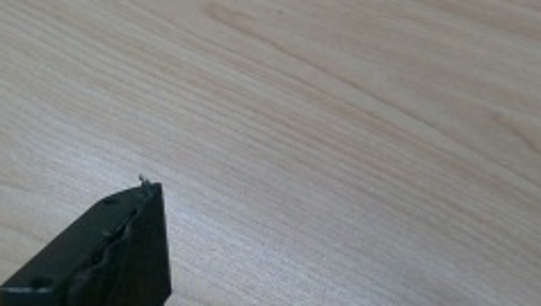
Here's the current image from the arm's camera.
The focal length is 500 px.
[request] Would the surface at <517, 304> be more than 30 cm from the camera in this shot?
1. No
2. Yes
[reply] 1. No
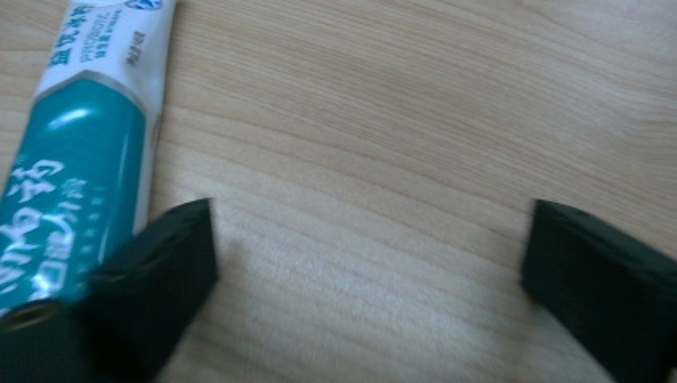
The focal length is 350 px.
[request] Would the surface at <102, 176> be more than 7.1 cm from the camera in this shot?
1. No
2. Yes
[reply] 2. Yes
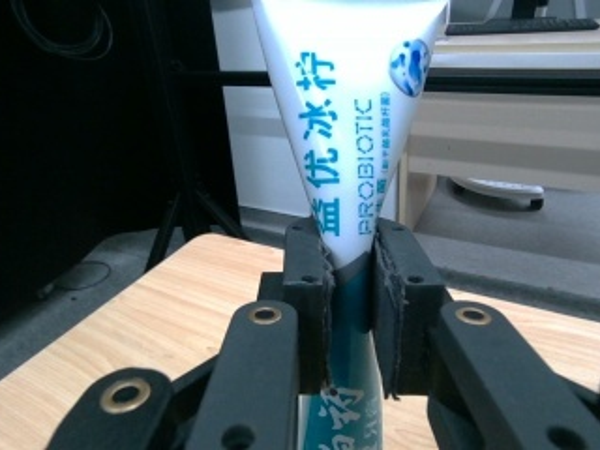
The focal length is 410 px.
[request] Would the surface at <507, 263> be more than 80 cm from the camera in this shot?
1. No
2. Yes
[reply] 2. Yes
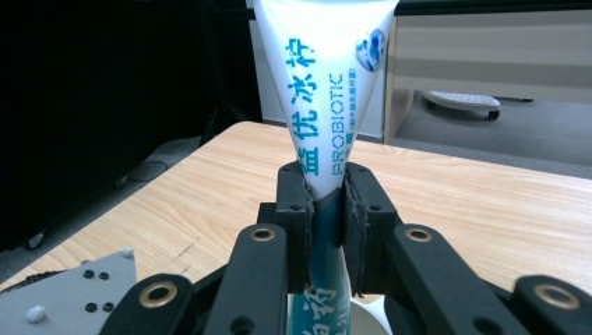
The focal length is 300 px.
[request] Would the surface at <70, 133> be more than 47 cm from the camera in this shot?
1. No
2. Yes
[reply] 2. Yes
